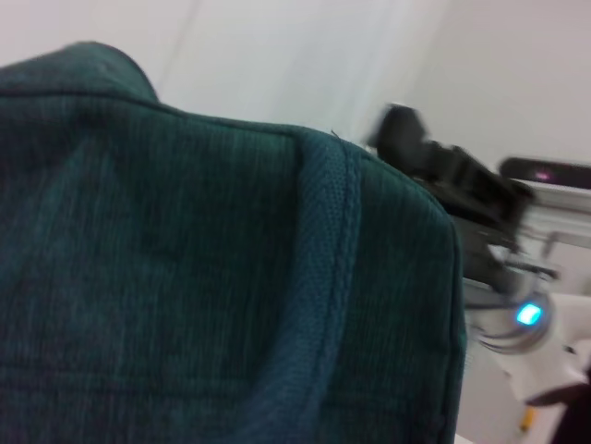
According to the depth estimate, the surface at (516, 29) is 143 centimeters from the camera.
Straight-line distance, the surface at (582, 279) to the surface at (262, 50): 102 centimeters.
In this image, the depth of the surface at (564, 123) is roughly 141 centimeters.
